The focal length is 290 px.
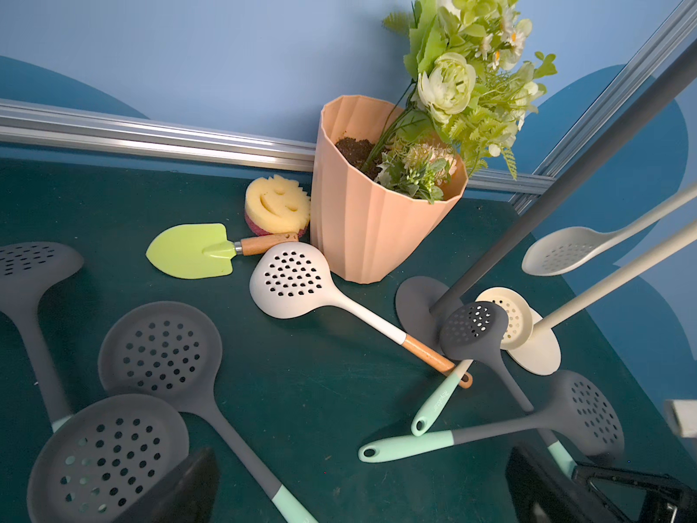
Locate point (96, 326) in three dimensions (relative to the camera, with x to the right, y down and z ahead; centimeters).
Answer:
(-26.1, 6.4, 31.3)

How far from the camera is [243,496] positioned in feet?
0.871

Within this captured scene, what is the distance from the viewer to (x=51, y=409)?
0.244 meters

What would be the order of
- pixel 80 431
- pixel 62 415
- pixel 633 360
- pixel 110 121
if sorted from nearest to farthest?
1. pixel 80 431
2. pixel 62 415
3. pixel 110 121
4. pixel 633 360

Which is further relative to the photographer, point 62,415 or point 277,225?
point 277,225

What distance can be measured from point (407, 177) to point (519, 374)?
35.6cm

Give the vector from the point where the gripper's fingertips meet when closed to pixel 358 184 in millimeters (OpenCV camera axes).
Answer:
(7, -131, 223)

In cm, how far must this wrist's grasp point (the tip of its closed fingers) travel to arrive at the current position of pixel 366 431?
27.4

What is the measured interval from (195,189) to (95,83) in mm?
143

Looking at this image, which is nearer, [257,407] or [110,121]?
[257,407]

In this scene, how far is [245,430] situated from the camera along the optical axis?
298mm

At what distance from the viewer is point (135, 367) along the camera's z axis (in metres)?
0.275

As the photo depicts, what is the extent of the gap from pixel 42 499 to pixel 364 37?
1.723 ft

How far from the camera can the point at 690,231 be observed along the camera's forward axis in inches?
11.66

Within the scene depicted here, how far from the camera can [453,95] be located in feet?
0.935

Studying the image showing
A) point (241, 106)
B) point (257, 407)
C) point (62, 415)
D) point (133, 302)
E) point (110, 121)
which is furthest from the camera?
point (241, 106)

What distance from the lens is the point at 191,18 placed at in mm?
348

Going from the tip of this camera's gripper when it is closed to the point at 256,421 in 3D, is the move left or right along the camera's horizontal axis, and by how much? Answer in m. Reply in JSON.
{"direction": "left", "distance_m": 0.102}

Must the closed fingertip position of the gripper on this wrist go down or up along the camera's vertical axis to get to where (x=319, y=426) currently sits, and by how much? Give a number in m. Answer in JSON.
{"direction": "down", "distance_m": 0.117}

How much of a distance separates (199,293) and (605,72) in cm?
78.4

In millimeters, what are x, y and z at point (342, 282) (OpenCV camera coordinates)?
(-8, 32, 446)

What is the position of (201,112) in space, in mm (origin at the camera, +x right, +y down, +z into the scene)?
(-197, -186, 422)

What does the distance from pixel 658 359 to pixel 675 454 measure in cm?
16.0

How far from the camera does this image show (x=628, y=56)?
0.540m

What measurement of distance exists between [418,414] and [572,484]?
29.7 centimetres

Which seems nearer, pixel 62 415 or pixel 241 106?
pixel 62 415

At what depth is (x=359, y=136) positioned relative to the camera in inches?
17.39
